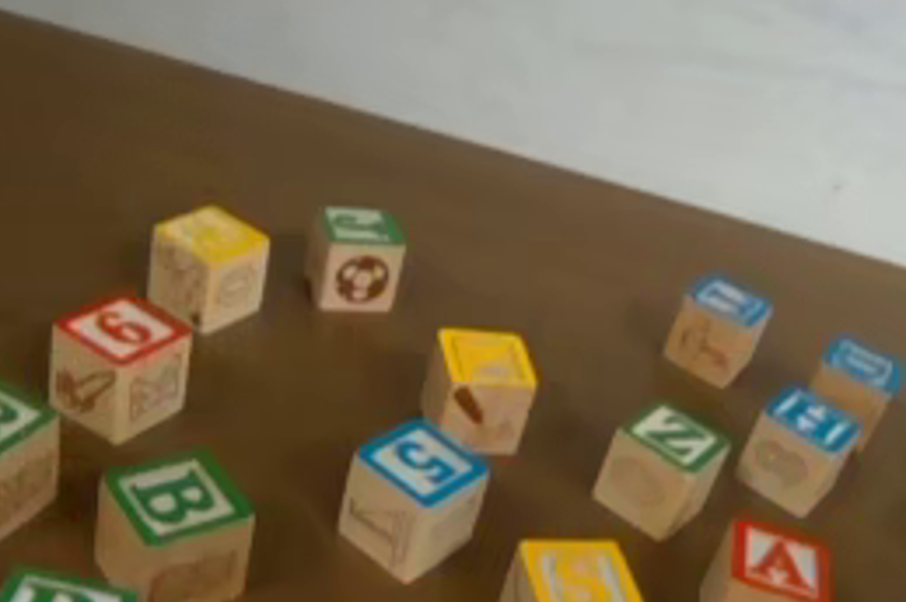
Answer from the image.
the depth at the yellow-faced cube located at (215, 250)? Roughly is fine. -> ~40 cm
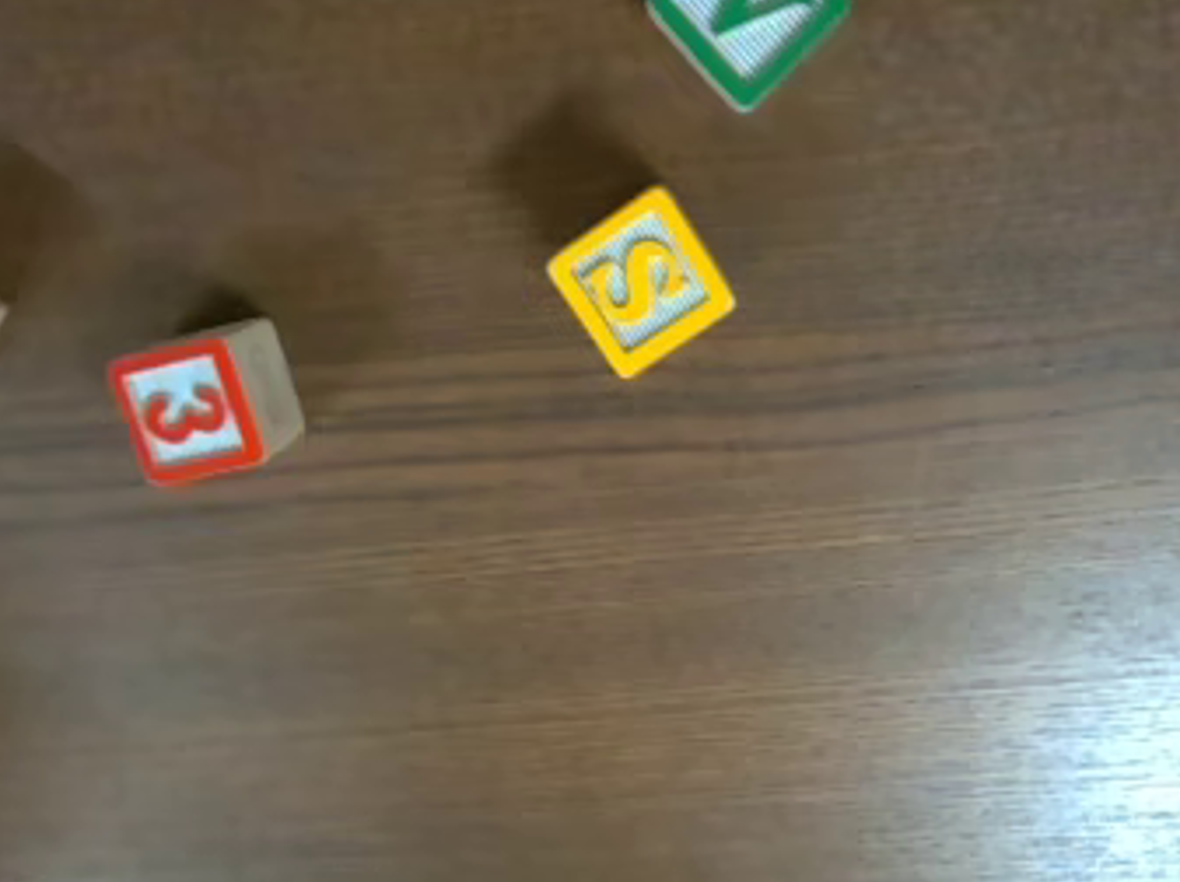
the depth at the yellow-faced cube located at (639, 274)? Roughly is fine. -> ~24 cm
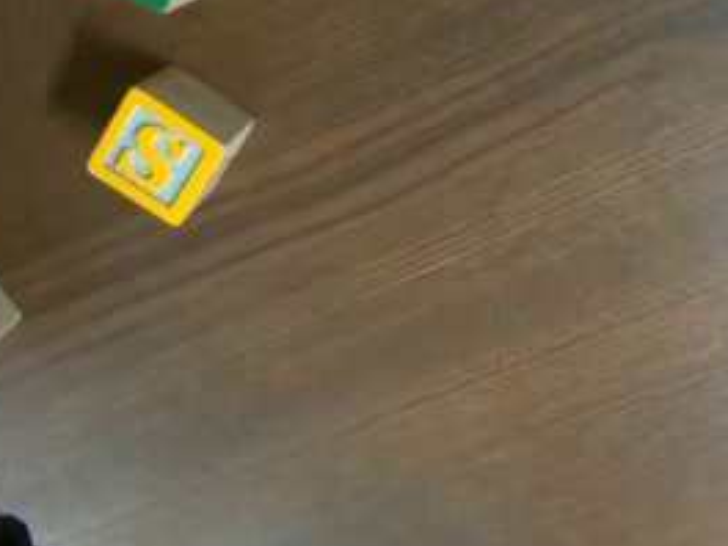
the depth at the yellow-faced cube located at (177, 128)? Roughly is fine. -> ~25 cm
